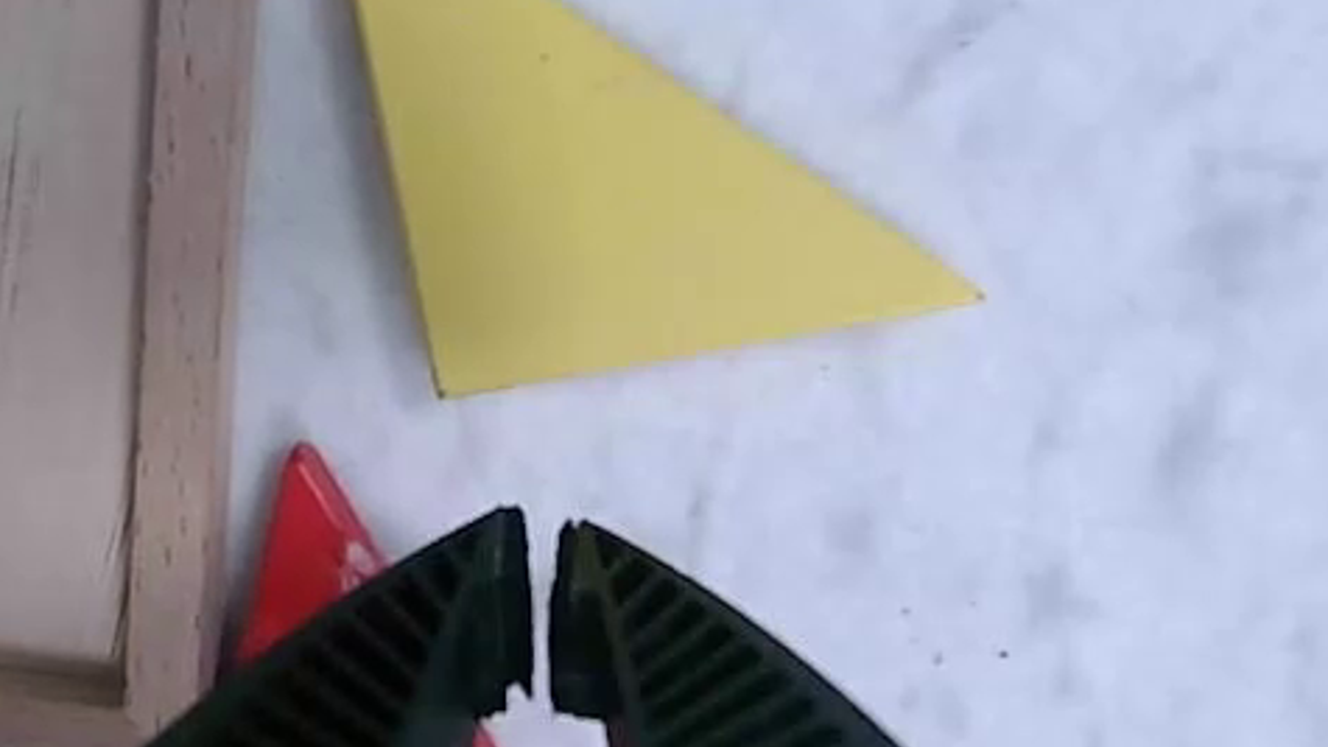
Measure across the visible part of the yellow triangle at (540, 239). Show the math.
True size ≈ 4.9 cm
Opposite edges: (437, 390), (658, 67)
Size in the image = √((658 - 437)² + (390 - 67)²) = 391 px
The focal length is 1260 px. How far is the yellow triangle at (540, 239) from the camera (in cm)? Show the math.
Depth = focal length · true size / size in the image = 1260 · 4.9 / 391 = 15.8 cm
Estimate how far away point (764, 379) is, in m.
0.168
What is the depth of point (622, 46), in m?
0.154
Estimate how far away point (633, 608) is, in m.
0.114
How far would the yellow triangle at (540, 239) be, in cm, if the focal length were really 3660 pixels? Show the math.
Depth = focal length · true size / size in the image = 3660 · 4.9 / 391 = 45.9 cm
